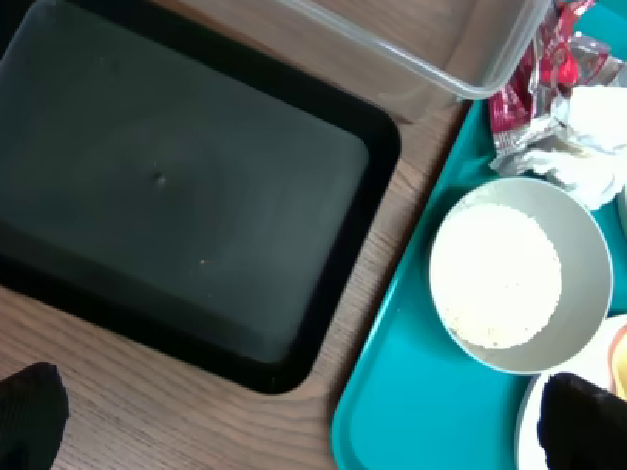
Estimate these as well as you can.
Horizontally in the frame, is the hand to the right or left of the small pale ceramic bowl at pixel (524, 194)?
left
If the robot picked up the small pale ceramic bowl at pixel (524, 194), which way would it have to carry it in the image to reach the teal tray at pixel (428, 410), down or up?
down
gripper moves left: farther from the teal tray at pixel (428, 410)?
yes
